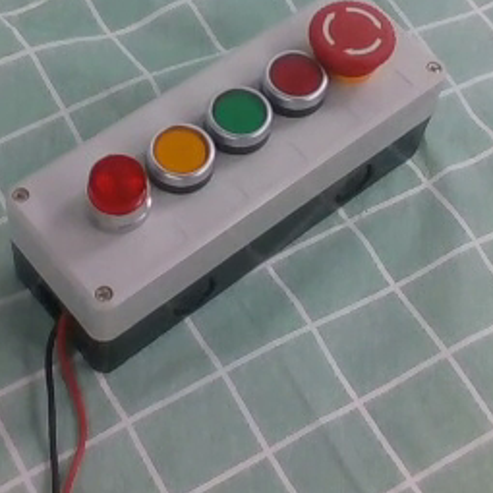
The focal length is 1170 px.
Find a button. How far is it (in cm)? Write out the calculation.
Pixel: (350, 31)
Edges: (325, 5), (378, 67)
Size in pixels = sqrt((378 - 325)**2 + (67 - 5)**2) = 82 px
True size ~ 3.8 cm
Distance from the camera = focal length * true size / size in pixels = 1170 * 3.8 / 82 = 54.2 cm
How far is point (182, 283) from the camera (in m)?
0.492
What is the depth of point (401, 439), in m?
0.501
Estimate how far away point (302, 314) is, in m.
0.532
